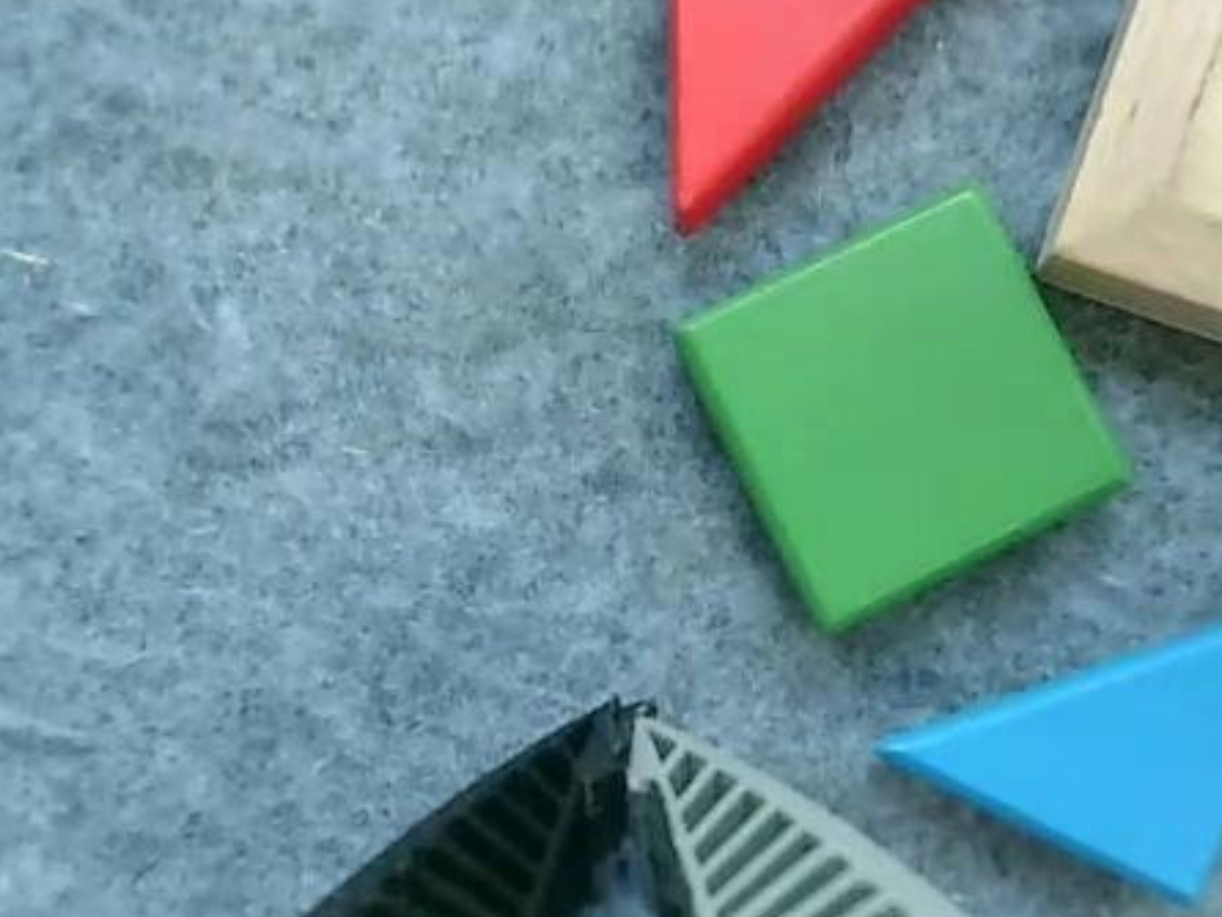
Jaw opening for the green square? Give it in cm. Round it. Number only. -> 4
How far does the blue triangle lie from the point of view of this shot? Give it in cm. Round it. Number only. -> 12
